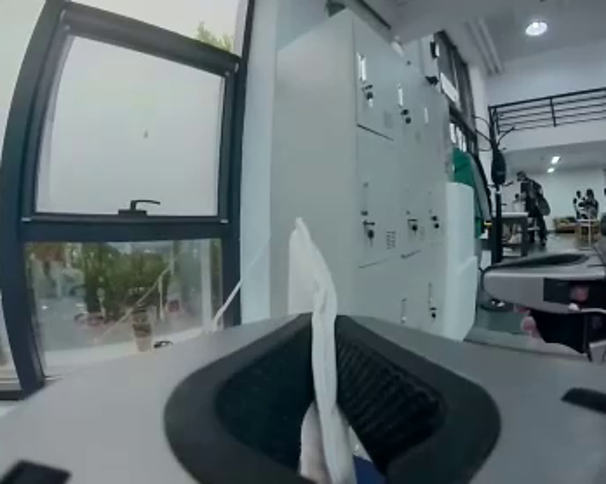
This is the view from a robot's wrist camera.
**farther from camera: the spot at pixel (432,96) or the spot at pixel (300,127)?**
The farther one is the spot at pixel (432,96).

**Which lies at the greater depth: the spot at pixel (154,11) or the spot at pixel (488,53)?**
The spot at pixel (488,53) is farther.

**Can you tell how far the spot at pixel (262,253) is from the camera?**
Its depth is about 119.0cm.

